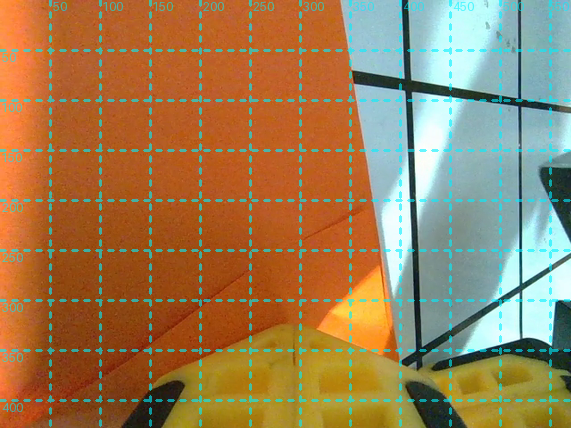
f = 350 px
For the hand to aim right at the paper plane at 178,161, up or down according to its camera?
up
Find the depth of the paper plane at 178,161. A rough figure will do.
7 cm
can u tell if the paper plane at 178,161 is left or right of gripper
left
